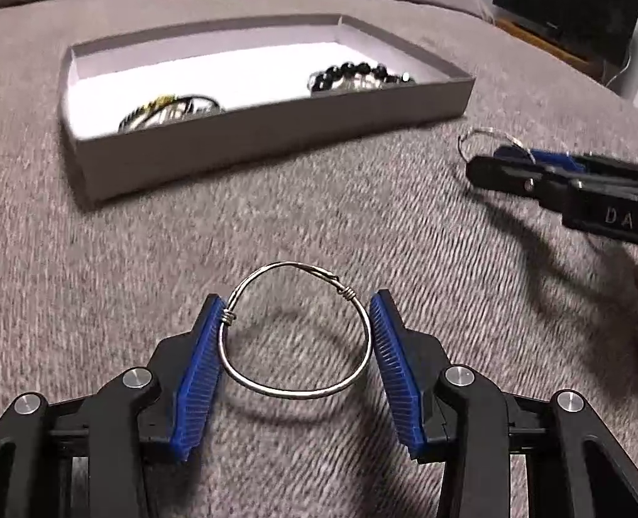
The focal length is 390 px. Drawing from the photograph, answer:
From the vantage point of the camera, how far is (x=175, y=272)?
0.149 meters

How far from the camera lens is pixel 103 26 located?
0.392m

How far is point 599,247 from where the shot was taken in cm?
19.7

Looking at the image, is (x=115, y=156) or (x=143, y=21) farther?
(x=143, y=21)

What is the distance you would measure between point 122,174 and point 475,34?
28.56 inches

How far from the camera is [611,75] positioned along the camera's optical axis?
42.82 inches

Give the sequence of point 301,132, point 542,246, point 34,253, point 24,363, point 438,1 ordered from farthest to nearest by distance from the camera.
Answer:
point 438,1 > point 301,132 > point 542,246 > point 34,253 > point 24,363

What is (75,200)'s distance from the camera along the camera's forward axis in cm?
16.8

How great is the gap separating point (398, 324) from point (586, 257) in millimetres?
159

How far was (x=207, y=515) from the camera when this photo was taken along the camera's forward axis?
0.095 metres

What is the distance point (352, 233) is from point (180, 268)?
0.256 ft

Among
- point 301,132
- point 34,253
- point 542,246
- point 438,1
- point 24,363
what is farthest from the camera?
point 438,1

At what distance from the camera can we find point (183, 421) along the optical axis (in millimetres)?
70

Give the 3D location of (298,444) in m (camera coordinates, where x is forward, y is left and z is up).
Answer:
(0.114, 0.006, -0.060)

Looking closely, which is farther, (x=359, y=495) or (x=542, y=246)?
(x=542, y=246)

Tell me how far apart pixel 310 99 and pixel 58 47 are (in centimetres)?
35.7

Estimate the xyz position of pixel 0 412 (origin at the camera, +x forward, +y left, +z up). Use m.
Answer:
(0.089, 0.104, -0.057)

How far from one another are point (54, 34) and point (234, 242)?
458 mm

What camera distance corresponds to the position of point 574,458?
0.053m

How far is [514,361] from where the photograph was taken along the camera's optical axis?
0.469 feet

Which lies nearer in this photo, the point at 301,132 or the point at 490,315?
the point at 490,315

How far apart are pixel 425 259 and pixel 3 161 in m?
0.249

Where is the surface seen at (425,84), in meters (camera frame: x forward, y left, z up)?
(0.240, -0.075, 0.118)
